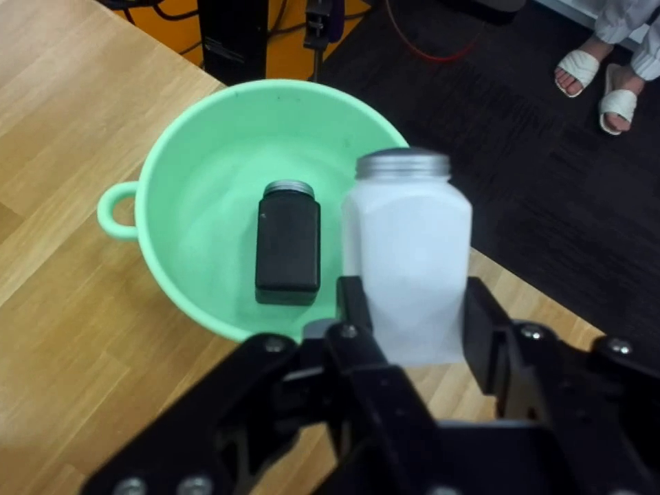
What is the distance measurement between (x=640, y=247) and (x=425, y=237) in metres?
1.35

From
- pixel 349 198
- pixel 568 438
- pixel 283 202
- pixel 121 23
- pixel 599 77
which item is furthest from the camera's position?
pixel 599 77

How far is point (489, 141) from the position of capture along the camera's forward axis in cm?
133.8

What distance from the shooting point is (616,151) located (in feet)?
4.53

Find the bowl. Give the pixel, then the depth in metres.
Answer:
(191,205), 0.312 metres

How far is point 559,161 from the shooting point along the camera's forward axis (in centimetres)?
134.3

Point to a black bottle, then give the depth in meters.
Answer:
(288, 240), 0.276 meters

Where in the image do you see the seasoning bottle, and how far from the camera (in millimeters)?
(410,234), 156 millimeters

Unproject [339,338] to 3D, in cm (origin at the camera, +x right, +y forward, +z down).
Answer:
(0.2, 12.3, 2.2)

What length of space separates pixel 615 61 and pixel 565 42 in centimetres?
15.8

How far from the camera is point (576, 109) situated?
4.637 ft

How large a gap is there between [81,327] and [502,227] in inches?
44.23

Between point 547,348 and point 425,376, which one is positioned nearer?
point 547,348

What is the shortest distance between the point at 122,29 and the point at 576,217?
1.21m

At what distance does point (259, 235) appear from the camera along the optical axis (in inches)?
10.85

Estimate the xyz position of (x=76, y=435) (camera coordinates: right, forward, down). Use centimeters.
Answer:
(-13.4, 26.5, 10.0)

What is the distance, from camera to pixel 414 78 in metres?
1.38

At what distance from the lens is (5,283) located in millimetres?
288

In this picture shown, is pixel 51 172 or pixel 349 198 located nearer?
pixel 349 198

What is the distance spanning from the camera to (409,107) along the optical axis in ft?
4.42
